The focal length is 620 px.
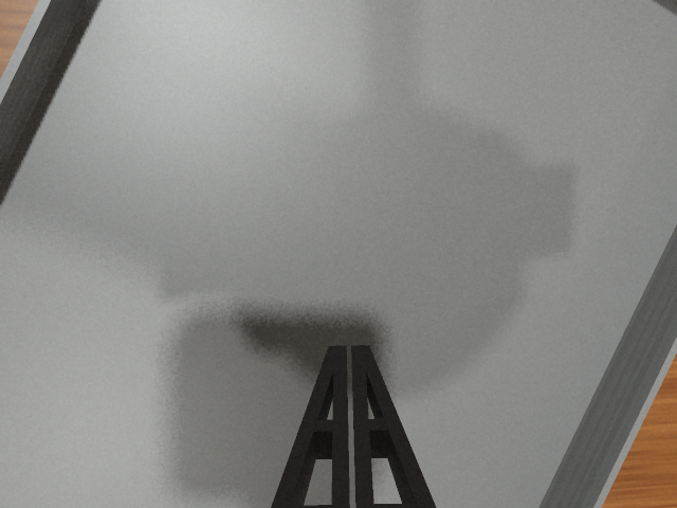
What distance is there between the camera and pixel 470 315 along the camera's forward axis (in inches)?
7.30

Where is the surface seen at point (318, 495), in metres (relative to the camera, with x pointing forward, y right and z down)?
(0.182, -0.006, 0.071)

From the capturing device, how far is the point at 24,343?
165 millimetres

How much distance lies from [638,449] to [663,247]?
66 mm

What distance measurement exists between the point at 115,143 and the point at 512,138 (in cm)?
11.1

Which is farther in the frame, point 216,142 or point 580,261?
point 580,261

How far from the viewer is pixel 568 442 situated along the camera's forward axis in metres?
0.194

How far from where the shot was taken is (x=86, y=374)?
0.551 ft

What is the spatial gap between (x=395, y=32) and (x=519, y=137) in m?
0.047

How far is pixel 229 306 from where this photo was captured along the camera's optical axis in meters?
0.173

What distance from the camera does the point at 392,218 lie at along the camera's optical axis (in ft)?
0.587

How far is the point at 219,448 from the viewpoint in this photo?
0.577ft

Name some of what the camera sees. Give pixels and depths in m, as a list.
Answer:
- tray [333,224]: 0.176 m

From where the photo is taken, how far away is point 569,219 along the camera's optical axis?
188mm

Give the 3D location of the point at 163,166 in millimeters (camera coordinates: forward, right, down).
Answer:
(167, -47, -23)

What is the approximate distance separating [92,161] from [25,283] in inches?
1.43
